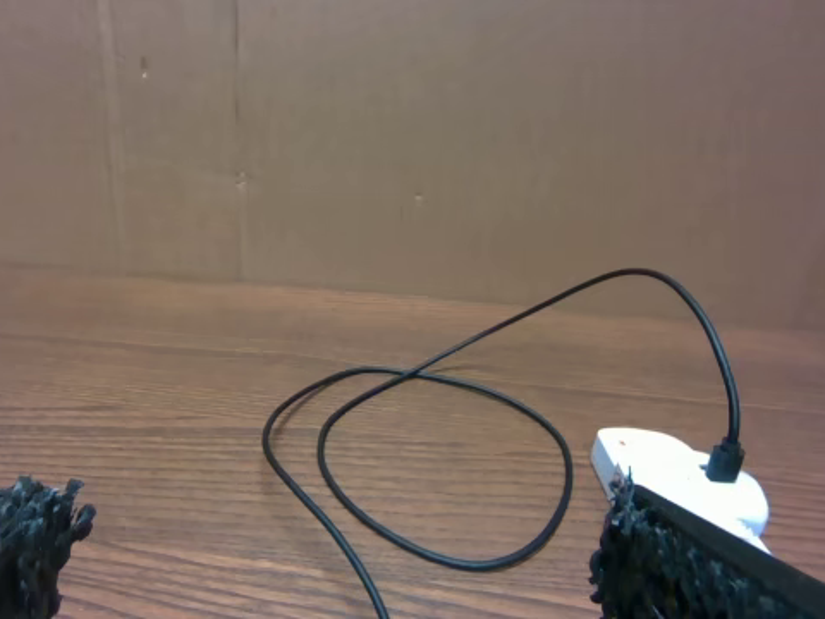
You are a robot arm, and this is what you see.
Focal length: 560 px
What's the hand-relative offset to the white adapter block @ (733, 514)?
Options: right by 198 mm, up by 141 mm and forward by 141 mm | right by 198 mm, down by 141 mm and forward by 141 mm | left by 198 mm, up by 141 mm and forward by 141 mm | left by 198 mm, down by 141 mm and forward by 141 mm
right by 198 mm, down by 141 mm and forward by 141 mm
